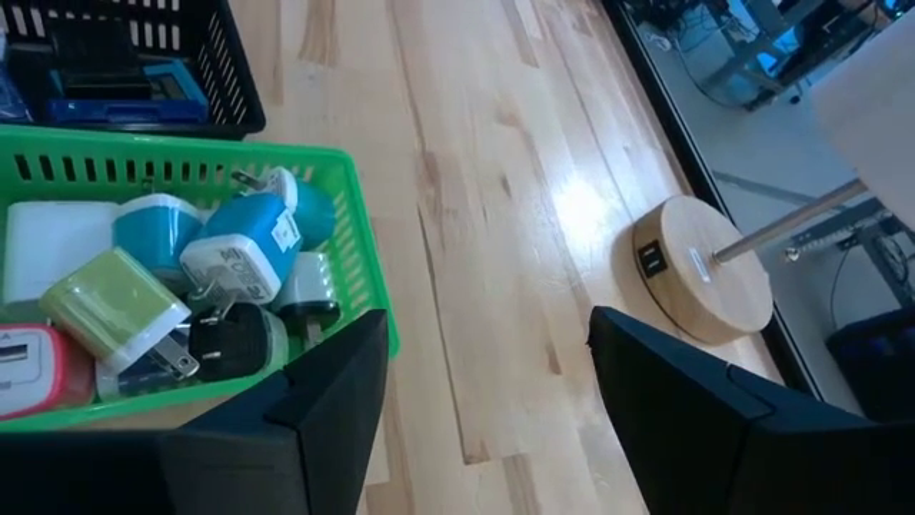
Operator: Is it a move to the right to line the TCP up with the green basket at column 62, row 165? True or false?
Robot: False
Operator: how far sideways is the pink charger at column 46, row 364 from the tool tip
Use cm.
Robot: 14.0cm to the left
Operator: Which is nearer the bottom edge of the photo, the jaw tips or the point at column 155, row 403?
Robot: The point at column 155, row 403
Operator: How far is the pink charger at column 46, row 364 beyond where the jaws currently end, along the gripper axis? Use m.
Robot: 0.028m
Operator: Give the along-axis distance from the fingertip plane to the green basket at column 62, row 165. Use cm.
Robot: 9.2cm
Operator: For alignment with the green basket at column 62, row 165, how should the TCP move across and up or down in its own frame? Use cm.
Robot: 17.0cm to the left and 2.4cm up
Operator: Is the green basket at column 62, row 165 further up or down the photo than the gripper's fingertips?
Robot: Up
